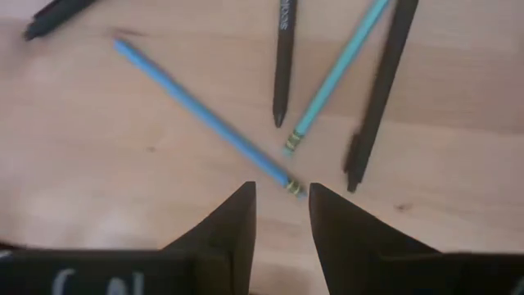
If a bug swapped left and right in a detector, which object would it wrongly call the left one, the light blue pencil located at (209, 119) or the teal pencil located at (340, 74)?
Answer:
the teal pencil
Would pushing the teal pencil located at (340, 74) to the left, as seen from the camera, move it toward the light blue pencil located at (209, 119)?
Answer:
yes
